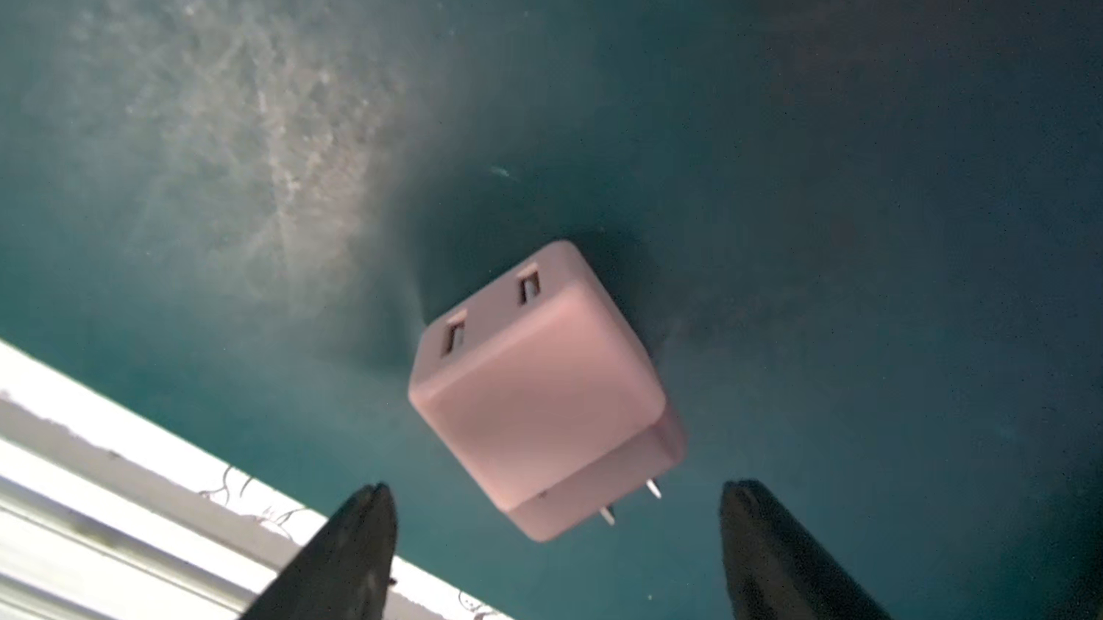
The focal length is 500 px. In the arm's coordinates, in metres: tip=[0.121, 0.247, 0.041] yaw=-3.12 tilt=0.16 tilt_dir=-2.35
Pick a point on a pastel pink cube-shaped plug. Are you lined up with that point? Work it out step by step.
Pastel pink cube-shaped plug: pixel (535, 385)
Where the gripper would land: (541, 502)
Offset right in the image ≈ -0.001 m
Offset up in the image ≈ 0.027 m
Image right, in the arm's axes = (cos(yaw), sin(yaw)) = (cos(-3.12), sin(-3.12)) = (-1.000, -0.022)
Image up, in the arm's axes = (-sin(yaw), cos(yaw)) = (0.022, -1.000)
Move = offset right × image right + offset up × image up = -0.001 × (-1.000, -0.022) + 0.027 × (0.022, -1.000) = (0.002, -0.027) m
New position = tip + move = (0.121, 0.247) + (0.002, -0.027) = (0.123, 0.220) m
Length of the move = √(0.002² + (-0.027)²) = 0.027 m
Lined up (within 0.02 m)? 0.027 ≥ 0.02, so no
